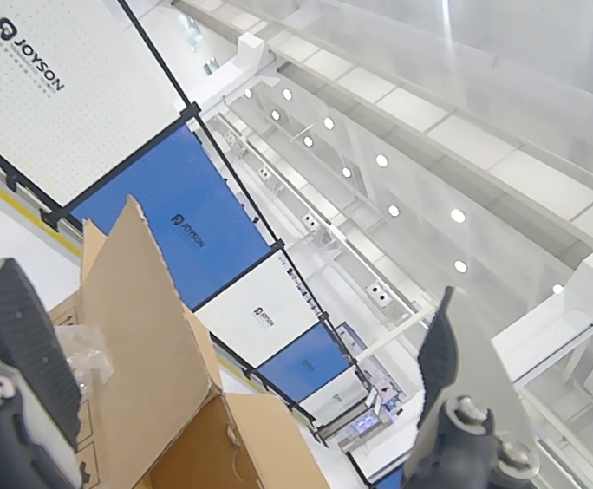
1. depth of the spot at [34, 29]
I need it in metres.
approximately 1.85 m
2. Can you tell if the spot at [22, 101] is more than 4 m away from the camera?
no
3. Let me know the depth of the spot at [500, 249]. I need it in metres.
approximately 7.26 m
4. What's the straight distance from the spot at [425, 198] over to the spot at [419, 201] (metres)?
approximately 0.15 m
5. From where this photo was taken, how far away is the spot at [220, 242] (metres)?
approximately 3.28 m
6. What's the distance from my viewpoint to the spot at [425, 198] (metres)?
approximately 7.98 m
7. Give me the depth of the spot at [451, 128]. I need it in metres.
approximately 6.98 m
